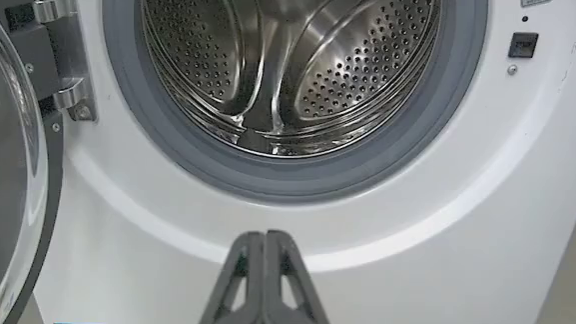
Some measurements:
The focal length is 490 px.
Give me the range from the camera to the spot at <127, 148>.
=> about 497mm
Distance from the spot at <204, 126> to the spot at <84, 81>?
=> about 127mm
Distance from camera to the spot at <84, 81>: does it exceed 660mm? (yes/no)
=> no
Along the viewing direction, how far away is the spot at <295, 7>?
=> about 732mm
